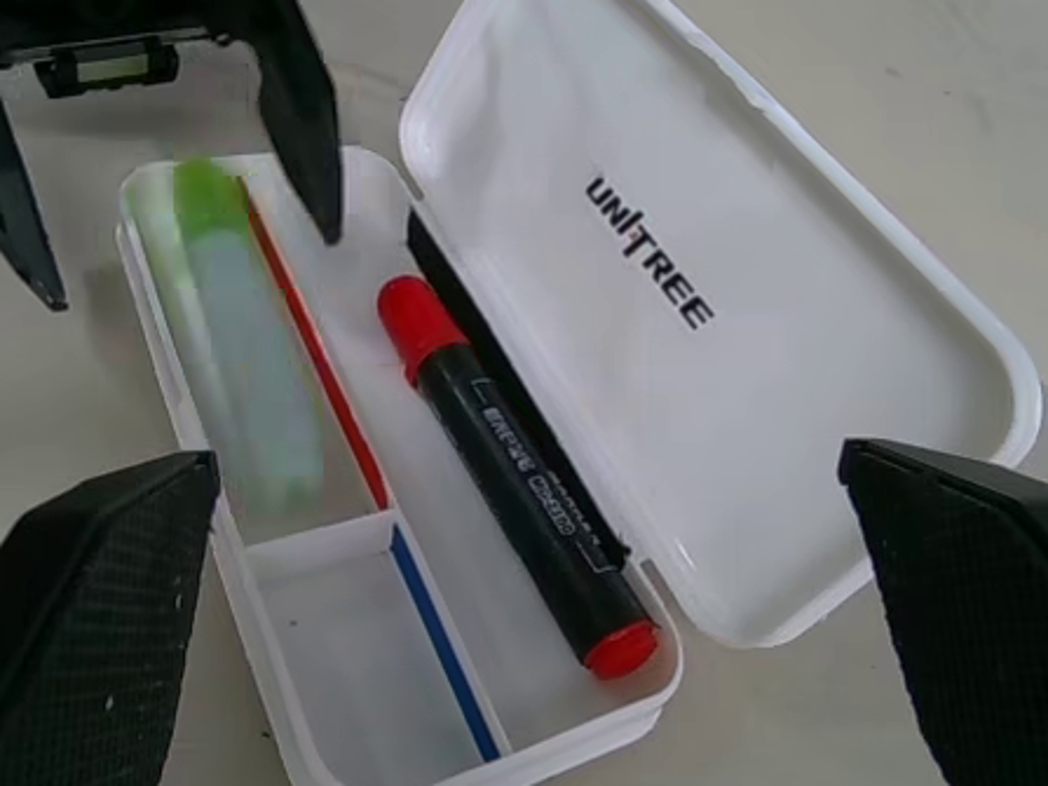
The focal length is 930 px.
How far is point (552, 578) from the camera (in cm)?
21.2
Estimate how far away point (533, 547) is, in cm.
21.8
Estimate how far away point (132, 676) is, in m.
0.077
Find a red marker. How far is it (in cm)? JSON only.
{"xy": [606, 625], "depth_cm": 20.2}
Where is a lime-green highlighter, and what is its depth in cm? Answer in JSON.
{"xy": [268, 430], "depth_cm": 24.0}
